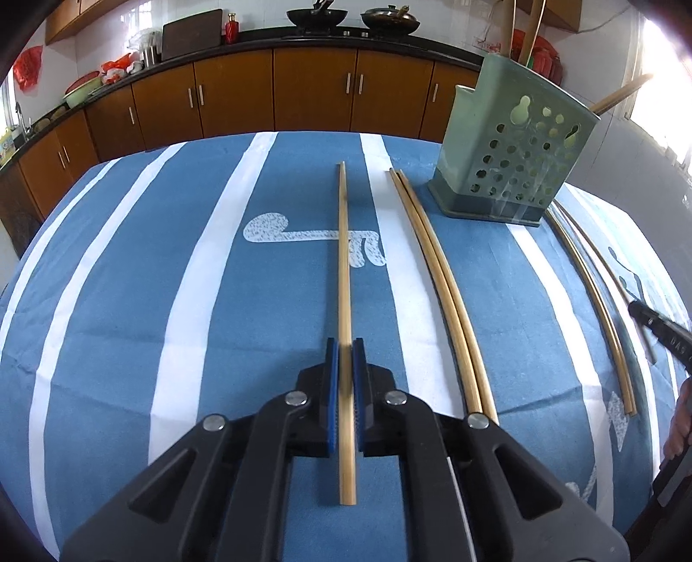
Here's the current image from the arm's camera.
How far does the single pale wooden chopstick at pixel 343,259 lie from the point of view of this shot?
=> 17 cm
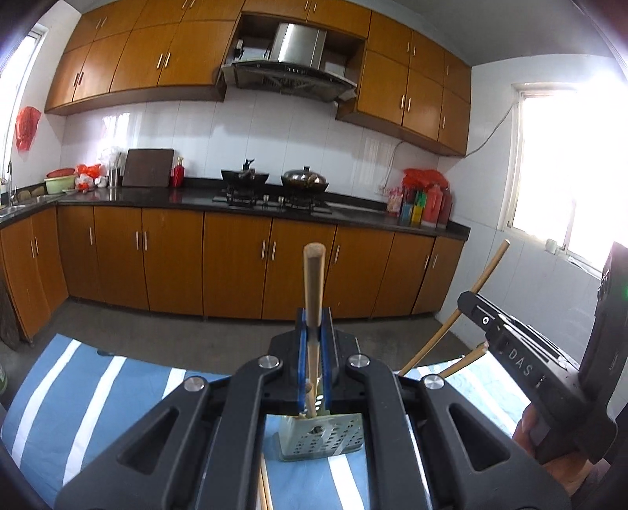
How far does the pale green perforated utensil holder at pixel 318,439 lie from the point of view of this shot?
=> 23 cm
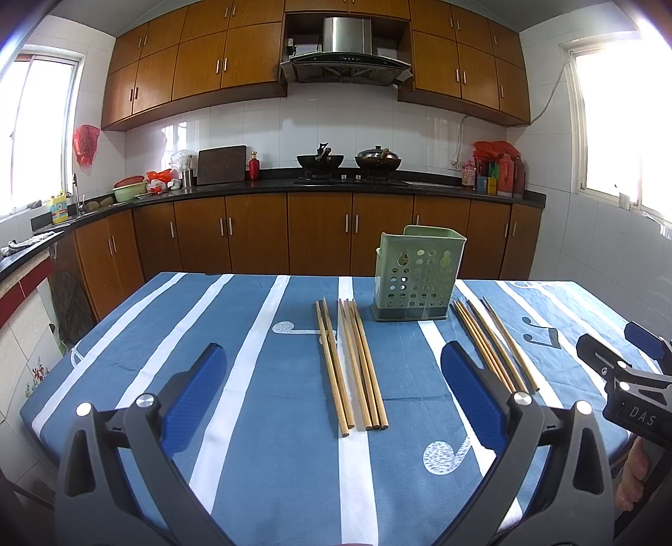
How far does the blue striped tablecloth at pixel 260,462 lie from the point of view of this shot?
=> 18 cm
